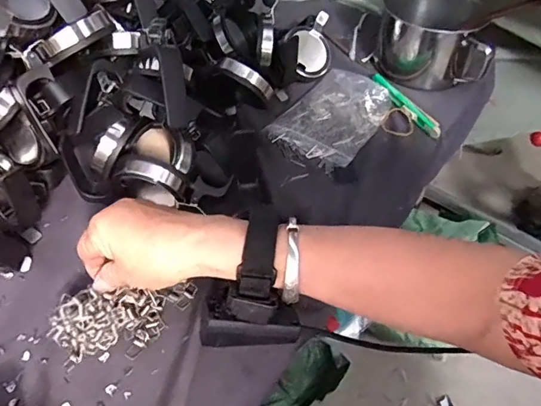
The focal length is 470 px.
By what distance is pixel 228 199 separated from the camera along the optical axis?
1.475ft

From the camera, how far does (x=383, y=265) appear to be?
321 millimetres

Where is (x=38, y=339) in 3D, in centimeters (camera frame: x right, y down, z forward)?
(-18.7, 11.0, 37.8)

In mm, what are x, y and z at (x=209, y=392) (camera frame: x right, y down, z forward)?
(-46, 144, 357)

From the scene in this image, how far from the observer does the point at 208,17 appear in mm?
557

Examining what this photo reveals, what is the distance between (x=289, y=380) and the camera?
78.1 centimetres

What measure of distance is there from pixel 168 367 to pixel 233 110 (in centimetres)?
32.6

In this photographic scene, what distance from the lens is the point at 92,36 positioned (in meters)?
0.407

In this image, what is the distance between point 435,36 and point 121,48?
38.9cm

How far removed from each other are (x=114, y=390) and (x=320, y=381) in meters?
0.502

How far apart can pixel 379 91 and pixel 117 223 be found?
0.393 metres

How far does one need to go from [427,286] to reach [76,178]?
0.322m

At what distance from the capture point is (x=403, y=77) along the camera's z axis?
648mm

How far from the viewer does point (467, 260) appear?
1.071 ft

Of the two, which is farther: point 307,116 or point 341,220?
point 307,116

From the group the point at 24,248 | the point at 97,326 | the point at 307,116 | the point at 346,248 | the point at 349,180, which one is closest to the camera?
the point at 346,248

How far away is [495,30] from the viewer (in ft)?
2.123

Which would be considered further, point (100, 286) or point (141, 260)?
point (100, 286)

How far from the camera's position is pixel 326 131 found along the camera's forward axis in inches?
21.72

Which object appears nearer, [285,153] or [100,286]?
[100,286]

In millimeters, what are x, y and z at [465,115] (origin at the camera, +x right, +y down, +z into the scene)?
(256, -115, 614)

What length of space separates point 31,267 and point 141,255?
15.4 centimetres

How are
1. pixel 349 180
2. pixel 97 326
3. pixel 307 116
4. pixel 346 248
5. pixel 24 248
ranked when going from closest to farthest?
pixel 346 248 → pixel 97 326 → pixel 24 248 → pixel 349 180 → pixel 307 116
